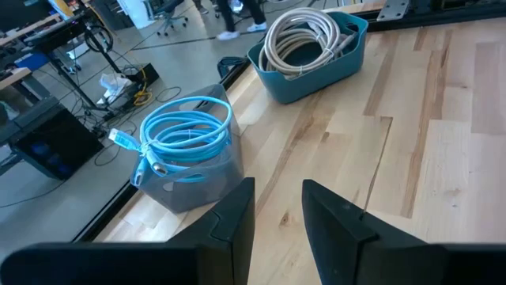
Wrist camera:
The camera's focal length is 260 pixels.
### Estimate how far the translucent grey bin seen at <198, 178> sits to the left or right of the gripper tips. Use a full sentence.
Measured sideways from the fingers, the position of the translucent grey bin seen at <198, 178> is 8.3 cm to the left.

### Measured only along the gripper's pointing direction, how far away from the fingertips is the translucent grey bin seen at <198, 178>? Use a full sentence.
Moving straight along its axis, the tool tip reaches the level of the translucent grey bin seen at <198, 178> after 19.8 cm.

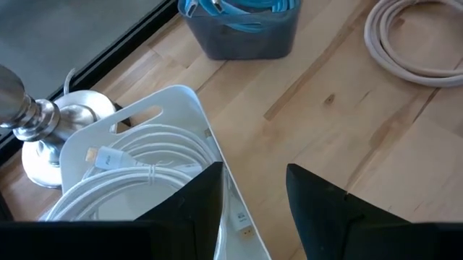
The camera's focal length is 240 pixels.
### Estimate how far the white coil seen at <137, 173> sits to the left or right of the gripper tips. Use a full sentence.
Measured sideways from the fingers, the position of the white coil seen at <137, 173> is 9.3 cm to the left.

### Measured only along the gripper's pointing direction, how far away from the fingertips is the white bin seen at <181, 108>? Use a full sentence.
Moving straight along its axis, the tool tip reaches the level of the white bin seen at <181, 108> after 13.6 cm.

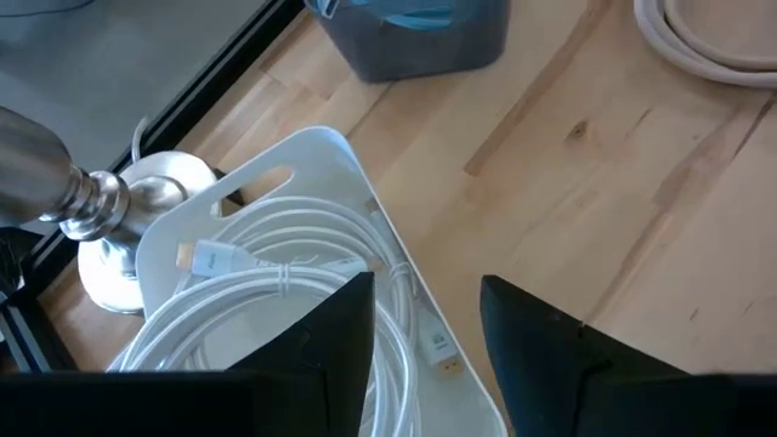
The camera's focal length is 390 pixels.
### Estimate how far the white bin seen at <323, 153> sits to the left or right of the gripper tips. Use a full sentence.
Measured sideways from the fingers, the position of the white bin seen at <323, 153> is 5.1 cm to the left.

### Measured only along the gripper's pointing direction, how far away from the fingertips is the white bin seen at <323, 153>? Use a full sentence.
Moving straight along its axis, the tool tip reaches the level of the white bin seen at <323, 153> after 13.5 cm.

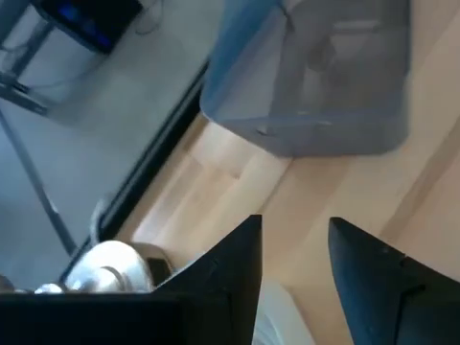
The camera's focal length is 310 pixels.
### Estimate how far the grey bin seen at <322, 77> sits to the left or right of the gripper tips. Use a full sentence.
Measured sideways from the fingers, the position of the grey bin seen at <322, 77> is 4.0 cm to the right.

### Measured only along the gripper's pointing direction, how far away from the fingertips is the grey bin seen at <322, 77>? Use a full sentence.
Moving straight along its axis, the tool tip reaches the level of the grey bin seen at <322, 77> after 20.2 cm.

